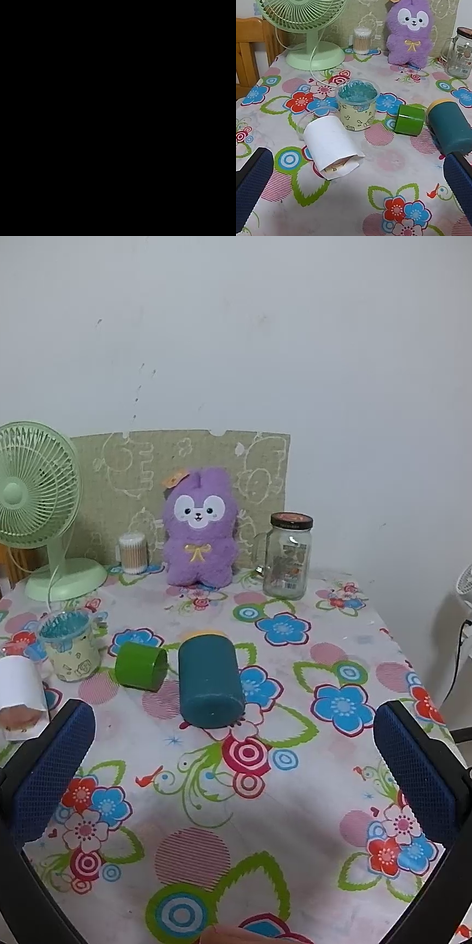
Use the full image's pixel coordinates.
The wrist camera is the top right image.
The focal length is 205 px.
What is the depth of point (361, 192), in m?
0.269
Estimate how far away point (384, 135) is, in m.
0.364
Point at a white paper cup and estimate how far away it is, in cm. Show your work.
Pixel: (329, 145)
Opposite edges: (311, 158), (349, 135)
Apparent size = √((349 - 311)² + (158 - 135)²) = 44 px
Physical size ≈ 6.2 cm
Distance = focal length · physical size / apparent size = 205 · 6.2 / 44 = 28.9 cm
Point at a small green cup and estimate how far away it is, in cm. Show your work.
Pixel: (409, 119)
Opposite edges: (406, 135), (412, 105)
Apparent size = √((412 - 406)² + (135 - 105)²) = 31 px
Physical size ≈ 5.6 cm
Distance = focal length · physical size / apparent size = 205 · 5.6 / 31 = 37.0 cm
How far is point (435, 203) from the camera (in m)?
0.252
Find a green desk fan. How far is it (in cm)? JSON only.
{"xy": [303, 5], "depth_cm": 40.9}
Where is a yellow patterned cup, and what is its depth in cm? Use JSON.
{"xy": [358, 105], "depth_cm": 32.9}
